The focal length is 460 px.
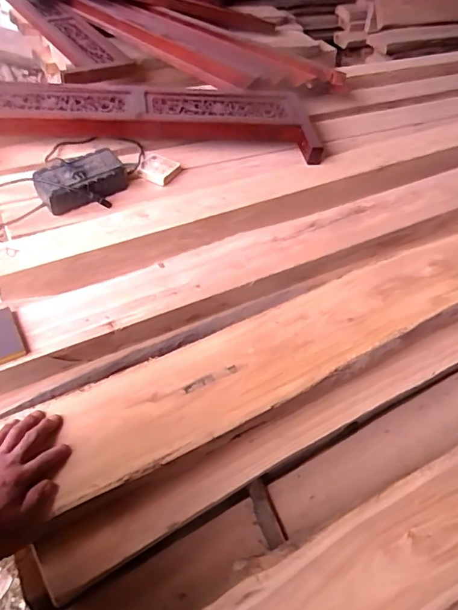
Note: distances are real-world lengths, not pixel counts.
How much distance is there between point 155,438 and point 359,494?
1.213ft

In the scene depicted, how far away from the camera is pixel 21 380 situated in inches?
29.81

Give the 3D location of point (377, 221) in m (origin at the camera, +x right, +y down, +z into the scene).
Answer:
(0.329, -0.185, 1.025)

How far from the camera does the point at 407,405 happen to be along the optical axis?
0.911 meters

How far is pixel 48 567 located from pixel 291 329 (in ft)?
1.659

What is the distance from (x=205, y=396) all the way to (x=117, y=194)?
69.2cm

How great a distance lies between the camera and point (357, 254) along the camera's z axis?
958 millimetres

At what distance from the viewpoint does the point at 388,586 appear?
0.639 meters

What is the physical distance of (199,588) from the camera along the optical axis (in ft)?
2.265

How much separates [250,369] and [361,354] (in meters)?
0.200

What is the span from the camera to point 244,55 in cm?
168.0

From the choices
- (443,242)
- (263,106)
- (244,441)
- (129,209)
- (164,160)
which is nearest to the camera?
(244,441)

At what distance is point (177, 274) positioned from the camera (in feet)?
2.865

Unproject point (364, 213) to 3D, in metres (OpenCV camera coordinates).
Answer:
(0.306, -0.208, 1.046)

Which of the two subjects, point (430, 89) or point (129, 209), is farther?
point (430, 89)

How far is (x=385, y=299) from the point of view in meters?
0.881

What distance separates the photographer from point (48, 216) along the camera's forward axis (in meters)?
1.128

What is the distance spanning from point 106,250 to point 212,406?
1.688 feet

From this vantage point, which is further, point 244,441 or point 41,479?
point 244,441

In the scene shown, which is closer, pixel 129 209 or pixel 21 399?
pixel 21 399

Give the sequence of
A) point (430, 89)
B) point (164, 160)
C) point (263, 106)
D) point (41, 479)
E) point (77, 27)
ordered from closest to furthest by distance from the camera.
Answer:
point (41, 479) < point (164, 160) < point (263, 106) < point (430, 89) < point (77, 27)

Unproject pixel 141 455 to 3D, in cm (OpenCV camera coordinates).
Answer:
(-12.4, 21.5, 66.0)

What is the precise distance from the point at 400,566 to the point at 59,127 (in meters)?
1.279
